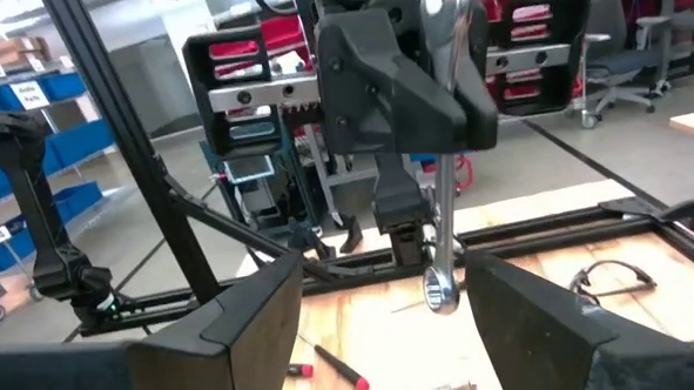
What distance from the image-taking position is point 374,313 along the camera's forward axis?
1.876 ft

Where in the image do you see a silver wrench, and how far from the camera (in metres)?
[440, 196], 0.133 metres

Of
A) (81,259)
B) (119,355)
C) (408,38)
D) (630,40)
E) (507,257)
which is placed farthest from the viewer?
(630,40)

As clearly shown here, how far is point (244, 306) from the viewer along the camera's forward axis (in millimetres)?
69

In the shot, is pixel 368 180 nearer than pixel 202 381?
No

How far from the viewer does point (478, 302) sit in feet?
0.310

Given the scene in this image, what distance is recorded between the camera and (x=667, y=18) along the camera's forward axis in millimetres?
2967

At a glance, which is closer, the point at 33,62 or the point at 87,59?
the point at 87,59

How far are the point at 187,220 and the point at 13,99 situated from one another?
11.698 feet

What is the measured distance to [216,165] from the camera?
101.74 inches

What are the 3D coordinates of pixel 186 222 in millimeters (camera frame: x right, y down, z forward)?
(-259, 44, 608)

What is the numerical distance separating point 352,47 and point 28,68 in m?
4.368

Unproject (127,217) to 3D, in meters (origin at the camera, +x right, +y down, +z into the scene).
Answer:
(-2.423, 0.252, 4.155)

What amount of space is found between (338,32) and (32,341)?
3185 mm

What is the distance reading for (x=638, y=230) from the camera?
56.6 cm

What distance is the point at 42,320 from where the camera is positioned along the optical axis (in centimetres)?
260.2

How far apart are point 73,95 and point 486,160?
3822 mm

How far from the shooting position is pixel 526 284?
8.1cm
